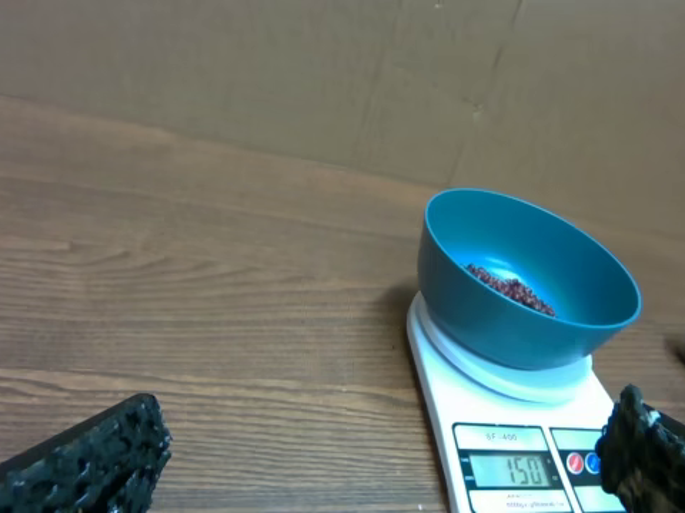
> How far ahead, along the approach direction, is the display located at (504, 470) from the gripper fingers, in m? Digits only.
0.123
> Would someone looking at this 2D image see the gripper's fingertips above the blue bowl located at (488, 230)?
no
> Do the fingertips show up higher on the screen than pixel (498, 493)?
yes
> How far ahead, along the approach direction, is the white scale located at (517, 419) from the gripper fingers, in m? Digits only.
0.160
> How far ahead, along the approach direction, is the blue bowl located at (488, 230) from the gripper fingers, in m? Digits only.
0.314
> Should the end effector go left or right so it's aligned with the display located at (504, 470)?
right
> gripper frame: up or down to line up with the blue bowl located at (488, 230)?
down
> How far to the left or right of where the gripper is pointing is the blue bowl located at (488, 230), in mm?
right by 84
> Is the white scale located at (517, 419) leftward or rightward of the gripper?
right
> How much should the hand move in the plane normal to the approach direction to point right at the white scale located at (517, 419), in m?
right by 0.082, then down by 0.162
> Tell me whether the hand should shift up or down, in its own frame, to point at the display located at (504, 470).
down
